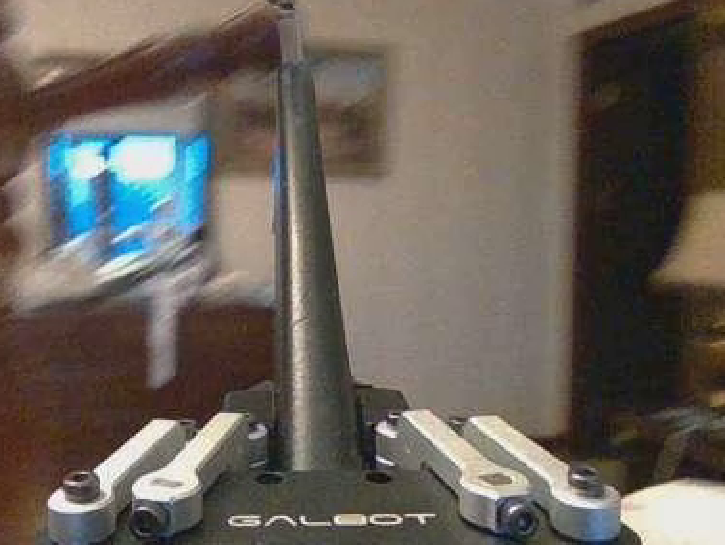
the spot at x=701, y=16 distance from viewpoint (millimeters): 2958
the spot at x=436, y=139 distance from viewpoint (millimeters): 3678
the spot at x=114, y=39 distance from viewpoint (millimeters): 3120
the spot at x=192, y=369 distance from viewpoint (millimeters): 2745
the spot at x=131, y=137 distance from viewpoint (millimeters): 3116
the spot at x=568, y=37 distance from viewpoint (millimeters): 3709
